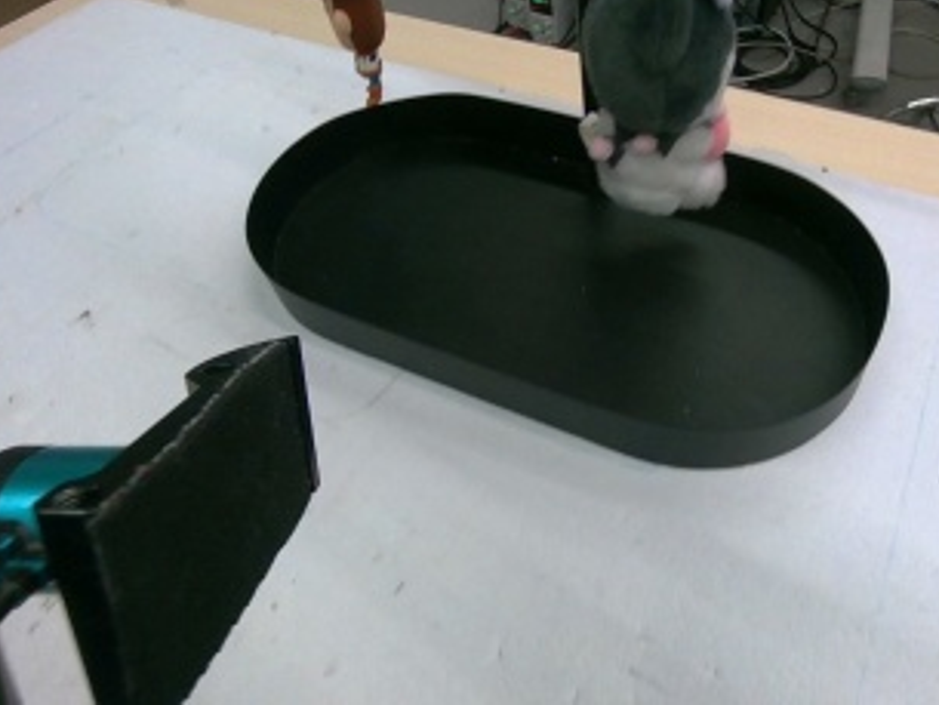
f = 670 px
Q: Between the grey plush toy and the image centre, which has the larger pixel x-coordinate, the centre or the object? Answer in JSON.
A: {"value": "the object"}
Q: Which side of centre, left or right, is the only one the grey plush toy is present in? Answer in JSON.
A: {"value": "right"}
